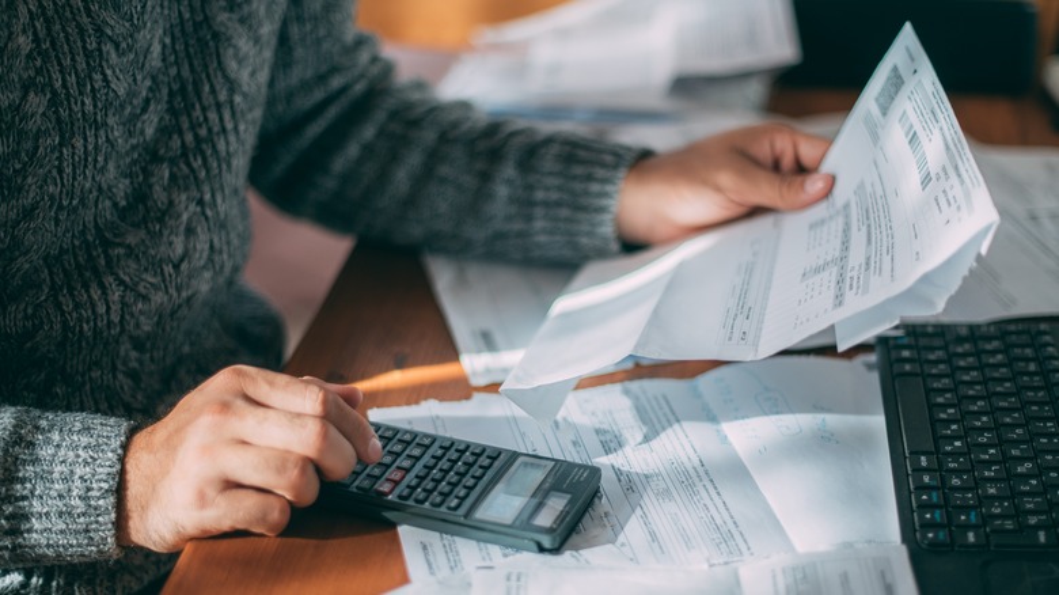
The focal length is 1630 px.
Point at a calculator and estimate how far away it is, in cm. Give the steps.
Location: (469, 491)
Edges: (325, 482), (591, 501)
Apparent span = sqrt((591 - 325)^2 + (501 - 482)^2) = 267 px
Actual span ≈ 11.9 cm
Depth = focal length * actual span / apparent span = 1630 * 11.9 / 267 = 72.6 cm
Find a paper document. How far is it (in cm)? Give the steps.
Location: (691, 467)
Edges: (402, 529), (887, 455)
Apparent span = sqrt((887 - 402)^2 + (529 - 455)^2) = 491 px
Actual span ≈ 23.0 cm
Depth = focal length * actual span / apparent span = 1630 * 23.0 / 491 = 76.4 cm
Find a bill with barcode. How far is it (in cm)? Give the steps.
Location: (790, 257)
Edges: (509, 395), (974, 163)
Apparent span = sqrt((974 - 509)^2 + (395 - 163)^2) = 520 px
Actual span ≈ 25.4 cm
Depth = focal length * actual span / apparent span = 1630 * 25.4 / 520 = 79.6 cm
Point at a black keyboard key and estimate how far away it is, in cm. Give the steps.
Location: (1025, 539)
Edges: (990, 541), (1055, 537)
Apparent span = sqrt((1055 - 990)^2 + (541 - 537)^2) = 65 px
Actual span ≈ 2.8 cm
Depth = focal length * actual span / apparent span = 1630 * 2.8 / 65 = 70.2 cm
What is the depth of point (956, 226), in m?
0.711
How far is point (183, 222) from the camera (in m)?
0.848
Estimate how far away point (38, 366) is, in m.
0.808
